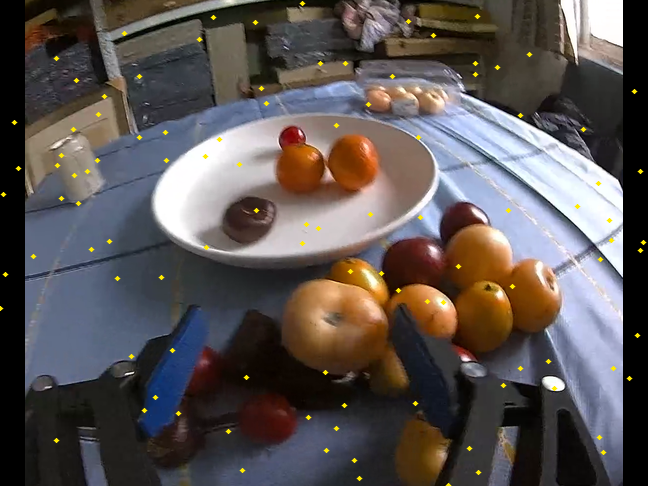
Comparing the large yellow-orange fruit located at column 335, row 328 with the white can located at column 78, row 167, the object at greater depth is the white can.
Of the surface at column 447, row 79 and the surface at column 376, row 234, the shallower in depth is the surface at column 376, row 234.
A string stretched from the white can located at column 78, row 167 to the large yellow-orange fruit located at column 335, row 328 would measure 0.393 meters.
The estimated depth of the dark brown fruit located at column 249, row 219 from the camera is 0.214 meters.
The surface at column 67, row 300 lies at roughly 0.192 meters from the camera.
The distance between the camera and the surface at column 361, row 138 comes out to 0.251 meters.
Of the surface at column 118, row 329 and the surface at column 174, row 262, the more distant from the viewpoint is the surface at column 174, row 262.
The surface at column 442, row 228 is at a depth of 0.208 meters.
